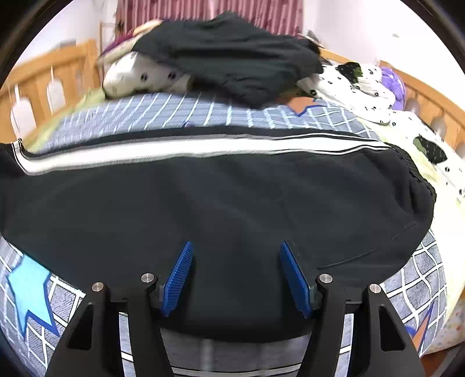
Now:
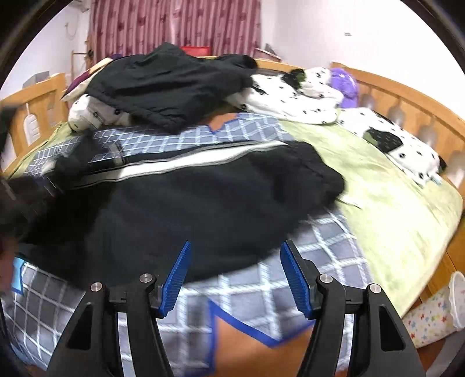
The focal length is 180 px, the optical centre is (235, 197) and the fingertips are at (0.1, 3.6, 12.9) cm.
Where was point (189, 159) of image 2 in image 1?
[301, 143]
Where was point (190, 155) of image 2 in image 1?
[302, 138]
